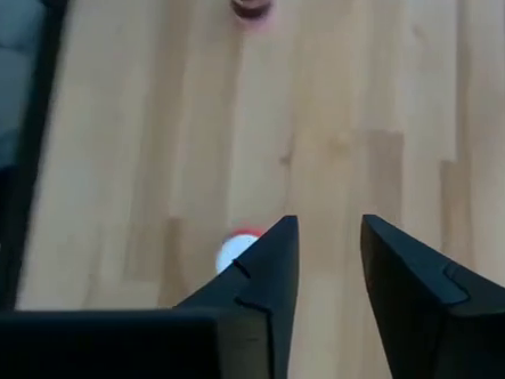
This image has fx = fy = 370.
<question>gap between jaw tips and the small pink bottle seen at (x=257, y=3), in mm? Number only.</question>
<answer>216</answer>
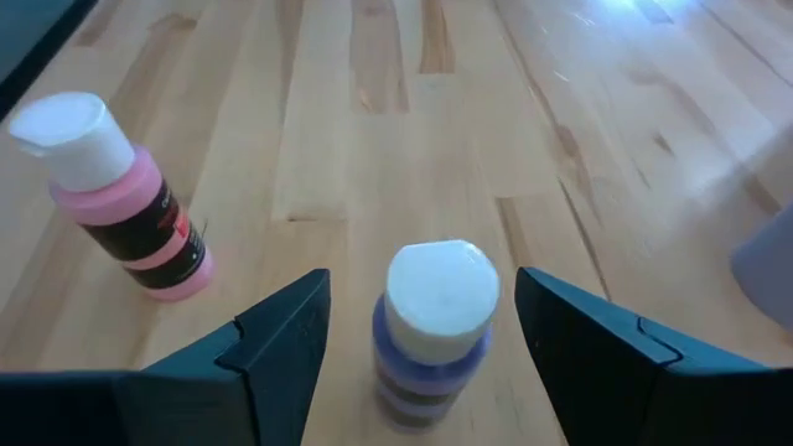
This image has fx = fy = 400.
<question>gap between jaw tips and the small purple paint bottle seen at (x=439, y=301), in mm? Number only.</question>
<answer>16</answer>
